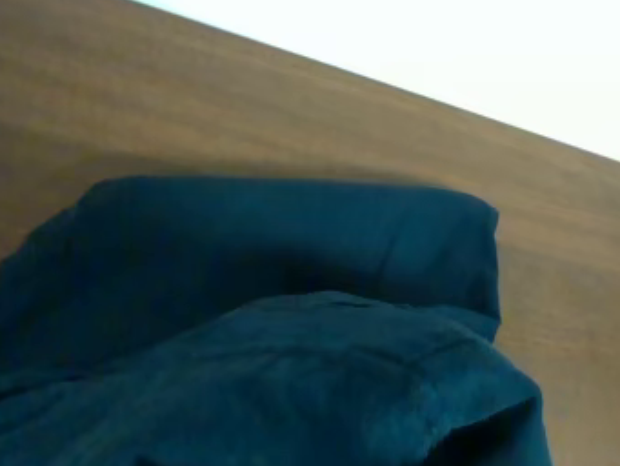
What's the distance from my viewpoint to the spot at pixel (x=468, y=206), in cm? Estimated at 53.0 cm.
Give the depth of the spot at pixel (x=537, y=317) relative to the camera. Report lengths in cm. Estimated at 52.2 cm.
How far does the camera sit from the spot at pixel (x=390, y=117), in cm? Its depth is about 56.6 cm.
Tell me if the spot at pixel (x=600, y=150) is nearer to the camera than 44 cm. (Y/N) N
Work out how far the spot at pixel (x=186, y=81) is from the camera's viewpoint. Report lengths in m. Roughly 0.512 m from the viewpoint.
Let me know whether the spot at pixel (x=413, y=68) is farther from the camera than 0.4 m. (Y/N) Y
